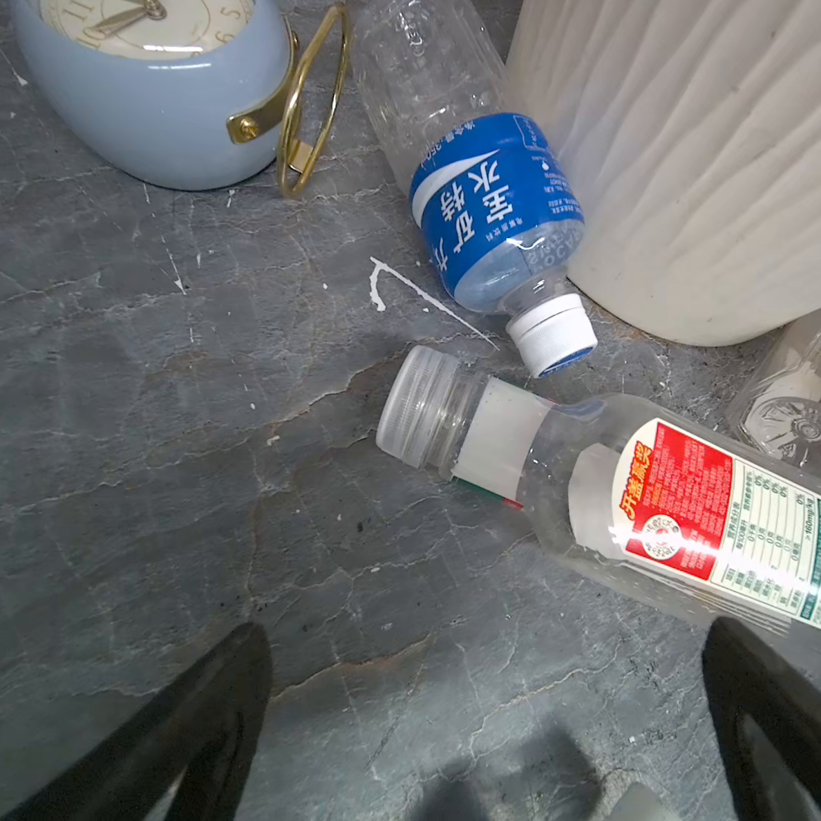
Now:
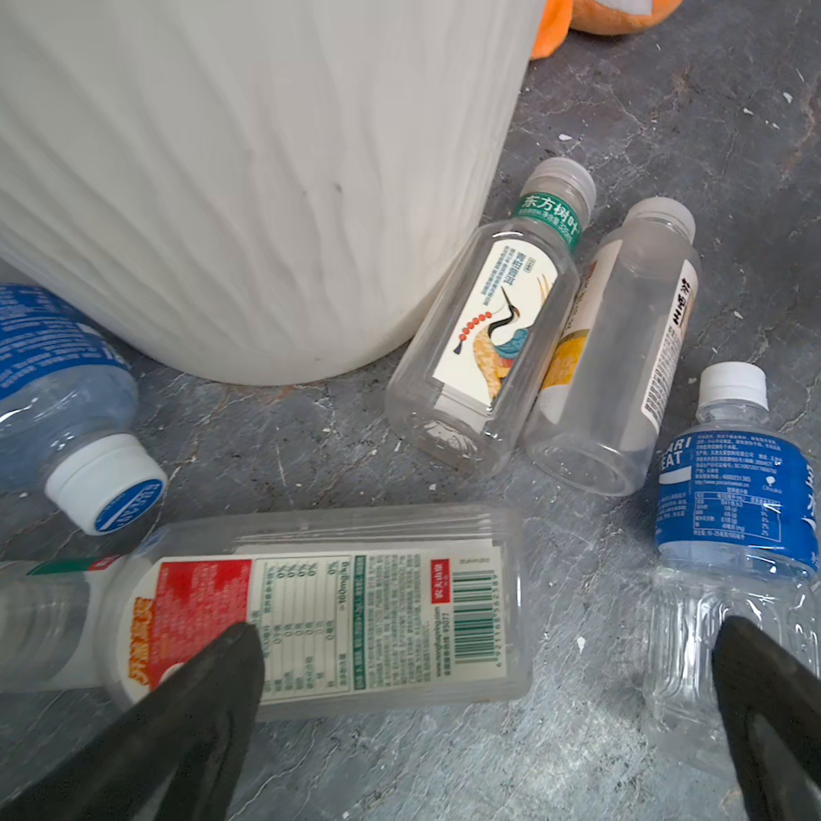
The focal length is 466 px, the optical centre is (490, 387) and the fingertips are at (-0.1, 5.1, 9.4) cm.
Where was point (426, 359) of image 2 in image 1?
out of view
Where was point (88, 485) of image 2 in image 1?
[560, 332]
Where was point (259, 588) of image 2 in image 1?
[740, 485]
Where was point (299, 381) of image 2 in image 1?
[652, 331]
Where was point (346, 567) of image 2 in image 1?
[811, 504]
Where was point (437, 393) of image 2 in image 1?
out of view
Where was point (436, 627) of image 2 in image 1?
out of view
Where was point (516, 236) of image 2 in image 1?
out of view
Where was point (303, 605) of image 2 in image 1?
[776, 518]
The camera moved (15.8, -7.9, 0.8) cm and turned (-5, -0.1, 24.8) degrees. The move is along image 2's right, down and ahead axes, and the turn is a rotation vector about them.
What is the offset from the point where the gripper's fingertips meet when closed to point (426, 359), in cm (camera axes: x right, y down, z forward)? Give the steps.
Same point in image 1: out of view, so can't triangulate
Estimated depth ≈ 18.8 cm
Right of the camera = (x - centre x) × depth / focal length = (426 - 490) × 18.8 / 466 = -2.6 cm
Down from the camera = (y - centre y) × depth / focal length = (359 - 387) × 18.8 / 466 = -1.1 cm
From the fingertips = (right, down, depth) - fingertips = (-2.6, -1.1, 18.8) - (-0.1, 5.1, 9.4) = (-2.5, -6.2, 9.4) cm
Is that point where the fingertips would close? no
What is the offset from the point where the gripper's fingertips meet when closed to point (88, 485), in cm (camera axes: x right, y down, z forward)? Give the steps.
Same point in image 1: (560, 332)
Lens distortion: small
Without the rotation = (560, 332) rotated by (5, 0.1, -24.8) degrees = (523, 266)
Parallax in x = 523 - 88 = 435 px
Pixels from centre = 523 - 490 = 33 px
Depth = (focal length × move right - pixels from centre × move ahead) / parallax = (466 × 15.8 - 33 × 0.8) / 435 = (7362.8 - 26.4) / 435 = 7336.4 / 435 = 16.9 cm
Right of the camera ≈ -14.6 cm
Down from the camera ≈ 3.3 cm
From the fingertips = (right, down, depth) - fingertips = (-14.6, 3.3, 16.9) - (-0.1, 5.1, 9.4) = (-14.5, -1.8, 7.5) cm
Is that point where the fingertips would close? no
